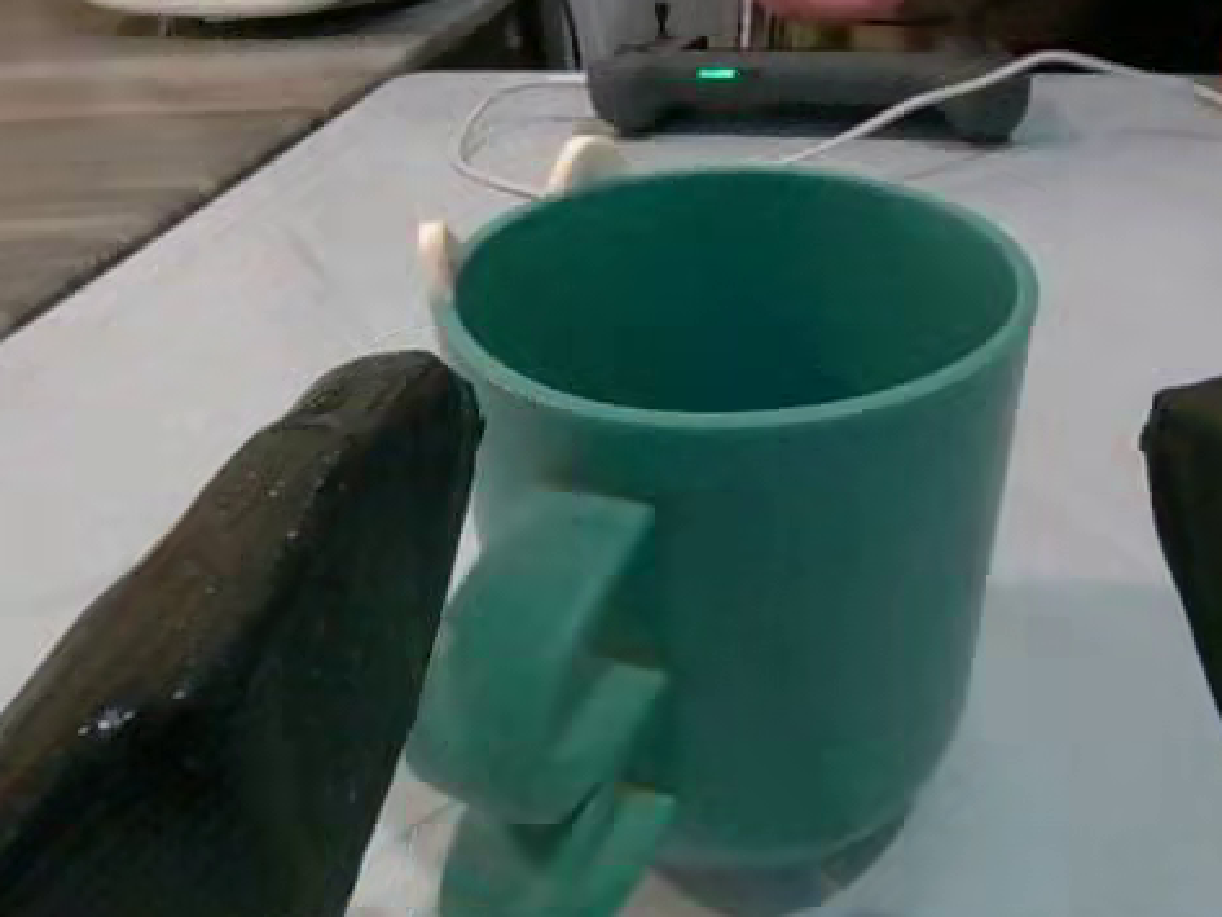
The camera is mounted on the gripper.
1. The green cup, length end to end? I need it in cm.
about 10.7 centimetres
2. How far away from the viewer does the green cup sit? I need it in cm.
about 12.2 centimetres
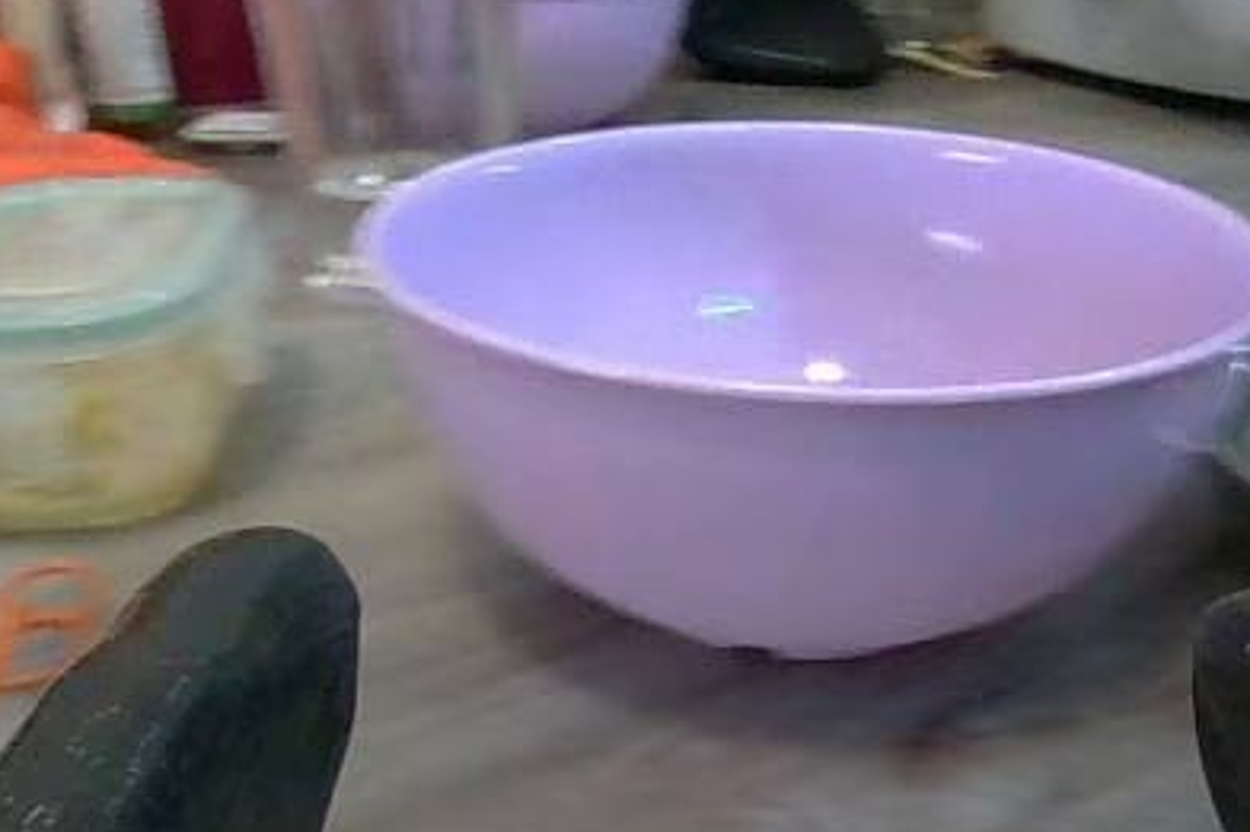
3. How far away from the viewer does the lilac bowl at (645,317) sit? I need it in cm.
about 24.6 centimetres
